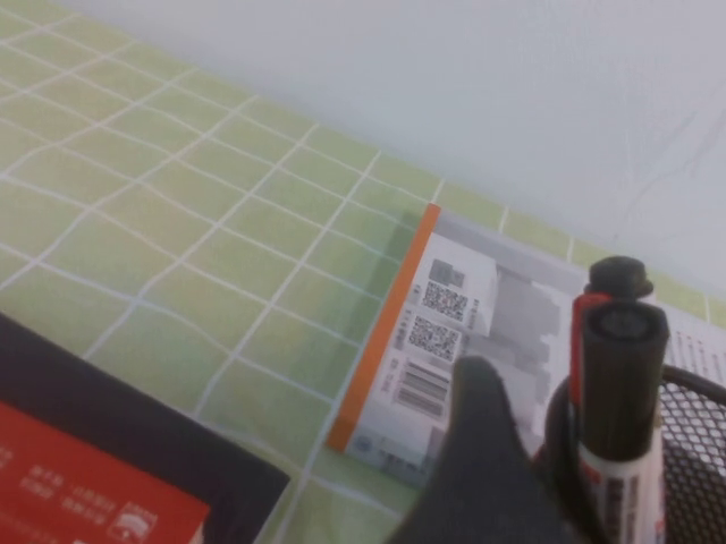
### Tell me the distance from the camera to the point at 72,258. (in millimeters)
~318 mm

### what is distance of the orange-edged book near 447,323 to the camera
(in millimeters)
~341 mm

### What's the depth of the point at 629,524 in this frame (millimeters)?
~158 mm

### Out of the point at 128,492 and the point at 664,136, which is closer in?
The point at 128,492

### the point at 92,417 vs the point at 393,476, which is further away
The point at 393,476

